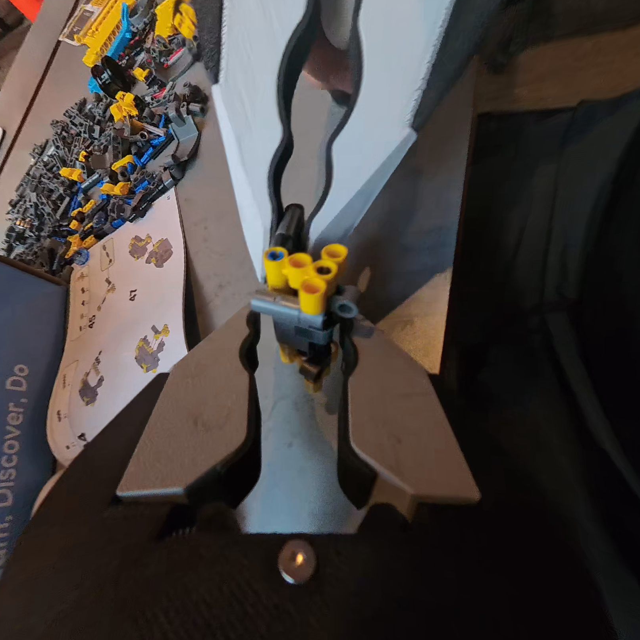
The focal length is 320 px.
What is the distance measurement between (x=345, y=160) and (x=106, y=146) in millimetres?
326

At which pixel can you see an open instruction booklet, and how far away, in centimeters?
[134,328], 20.7 centimeters

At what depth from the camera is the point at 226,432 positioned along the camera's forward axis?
7.3cm

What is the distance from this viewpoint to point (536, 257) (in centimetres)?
23.5

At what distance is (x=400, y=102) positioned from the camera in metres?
0.100

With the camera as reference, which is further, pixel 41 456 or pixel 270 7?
pixel 41 456

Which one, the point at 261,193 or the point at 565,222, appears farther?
the point at 565,222

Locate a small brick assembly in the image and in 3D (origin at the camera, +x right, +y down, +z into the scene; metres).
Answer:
(301,286), at (-0.006, -0.009, 0.091)

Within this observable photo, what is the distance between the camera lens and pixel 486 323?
26.1 centimetres

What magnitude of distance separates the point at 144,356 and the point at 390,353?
0.156 meters

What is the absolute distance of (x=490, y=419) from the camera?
0.784 ft

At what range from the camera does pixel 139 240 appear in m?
0.252

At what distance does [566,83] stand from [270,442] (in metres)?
1.167

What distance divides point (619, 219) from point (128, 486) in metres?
0.253

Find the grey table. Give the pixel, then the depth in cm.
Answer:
(205,220), 23.0 cm

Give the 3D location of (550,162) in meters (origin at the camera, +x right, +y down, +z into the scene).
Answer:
(0.163, -0.111, 0.246)

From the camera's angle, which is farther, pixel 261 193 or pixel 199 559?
pixel 261 193

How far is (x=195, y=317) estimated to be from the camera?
204mm

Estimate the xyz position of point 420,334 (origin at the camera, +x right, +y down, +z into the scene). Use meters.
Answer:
(0.045, 0.007, 0.148)

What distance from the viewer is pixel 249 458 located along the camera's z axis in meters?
0.069
